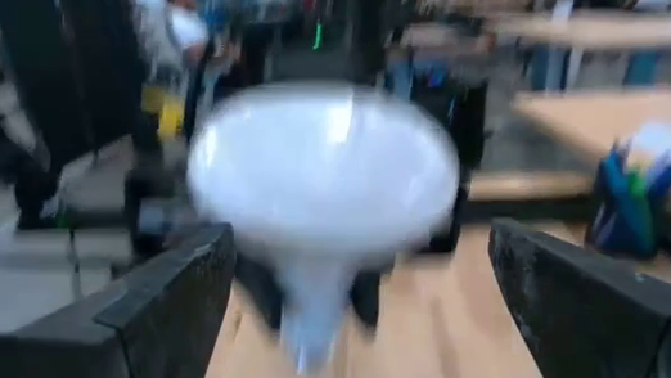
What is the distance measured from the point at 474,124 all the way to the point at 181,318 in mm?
2683

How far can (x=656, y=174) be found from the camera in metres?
0.507

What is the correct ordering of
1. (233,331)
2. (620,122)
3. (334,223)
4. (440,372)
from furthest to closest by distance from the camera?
1. (620,122)
2. (233,331)
3. (440,372)
4. (334,223)

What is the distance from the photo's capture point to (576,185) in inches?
27.28

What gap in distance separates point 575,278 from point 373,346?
15.41 inches

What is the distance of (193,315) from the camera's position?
0.080 m

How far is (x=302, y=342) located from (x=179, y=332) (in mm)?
107

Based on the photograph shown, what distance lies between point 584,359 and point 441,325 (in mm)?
408

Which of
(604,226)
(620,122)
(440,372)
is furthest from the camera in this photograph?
(620,122)

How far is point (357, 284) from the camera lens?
0.580 feet

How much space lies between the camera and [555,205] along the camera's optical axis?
0.644 meters

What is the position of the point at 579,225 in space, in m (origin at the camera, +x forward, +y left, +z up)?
(0.622, -0.359, -0.054)

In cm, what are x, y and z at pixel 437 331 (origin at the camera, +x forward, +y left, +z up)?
(45.3, -10.9, -15.2)

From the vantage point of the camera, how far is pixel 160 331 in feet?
0.220

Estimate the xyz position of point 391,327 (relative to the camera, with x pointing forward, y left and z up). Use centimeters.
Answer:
(46.3, -6.1, -15.1)

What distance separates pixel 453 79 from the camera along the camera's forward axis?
260.6cm

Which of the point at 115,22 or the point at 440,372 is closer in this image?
the point at 440,372

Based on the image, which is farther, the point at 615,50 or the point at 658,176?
the point at 615,50

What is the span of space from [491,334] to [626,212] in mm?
245

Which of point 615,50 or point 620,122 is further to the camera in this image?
point 615,50

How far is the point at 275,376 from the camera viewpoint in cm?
41.3

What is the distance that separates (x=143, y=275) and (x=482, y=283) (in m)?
0.506

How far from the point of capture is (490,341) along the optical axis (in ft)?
1.428
